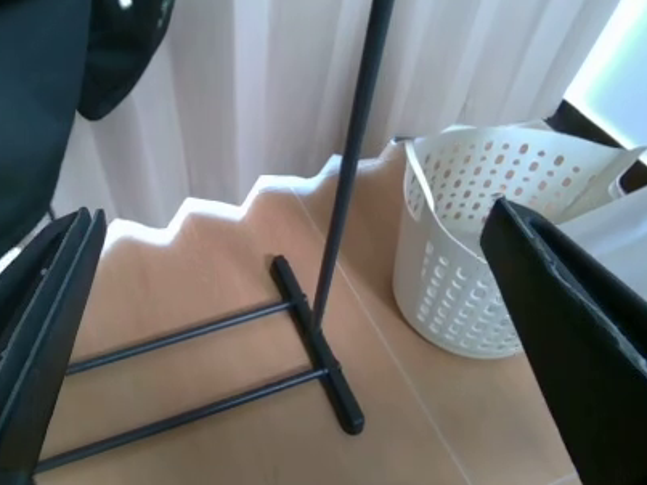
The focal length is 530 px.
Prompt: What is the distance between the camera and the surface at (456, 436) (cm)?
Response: Depth: 99.4 centimetres.

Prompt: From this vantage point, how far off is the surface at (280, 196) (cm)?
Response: Looks like 133.6 centimetres.

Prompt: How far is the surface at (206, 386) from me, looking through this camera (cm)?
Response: That's 98.7 centimetres.

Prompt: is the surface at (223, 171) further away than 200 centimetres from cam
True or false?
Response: False.

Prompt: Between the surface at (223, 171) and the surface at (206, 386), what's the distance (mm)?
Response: My estimate is 486 millimetres.

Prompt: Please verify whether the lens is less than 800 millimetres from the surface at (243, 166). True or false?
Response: False.

